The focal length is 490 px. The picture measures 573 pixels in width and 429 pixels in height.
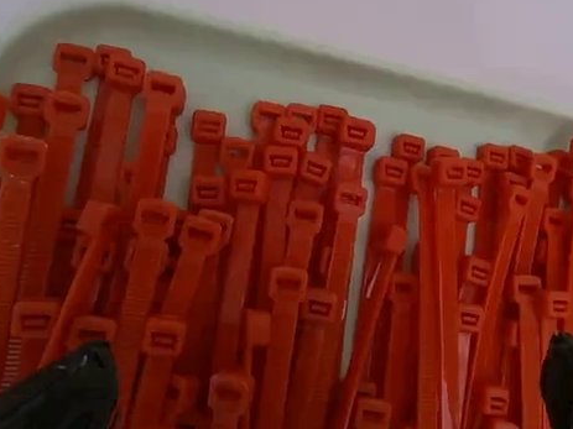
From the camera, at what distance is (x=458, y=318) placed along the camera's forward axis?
13.5 cm

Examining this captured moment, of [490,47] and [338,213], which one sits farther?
[490,47]

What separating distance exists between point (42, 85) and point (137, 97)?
0.080 feet

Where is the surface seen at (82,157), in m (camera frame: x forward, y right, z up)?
(0.127, -0.052, 0.015)

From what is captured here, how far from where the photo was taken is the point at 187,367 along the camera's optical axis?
0.122 metres

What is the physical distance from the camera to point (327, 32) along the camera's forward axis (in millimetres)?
153

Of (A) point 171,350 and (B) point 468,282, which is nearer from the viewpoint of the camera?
(A) point 171,350

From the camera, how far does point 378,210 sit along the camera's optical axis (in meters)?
0.143

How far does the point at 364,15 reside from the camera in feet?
0.514

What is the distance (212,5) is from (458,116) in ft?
0.282

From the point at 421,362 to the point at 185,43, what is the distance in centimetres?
11.1

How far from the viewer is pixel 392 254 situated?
5.30 inches

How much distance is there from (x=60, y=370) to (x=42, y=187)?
5.2 centimetres

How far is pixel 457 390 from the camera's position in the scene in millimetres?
131

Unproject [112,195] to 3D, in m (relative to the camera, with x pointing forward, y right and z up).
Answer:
(0.124, -0.043, 0.005)

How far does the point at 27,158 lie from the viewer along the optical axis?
112 millimetres

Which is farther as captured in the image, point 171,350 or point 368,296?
point 368,296

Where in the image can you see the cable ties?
(295, 294)
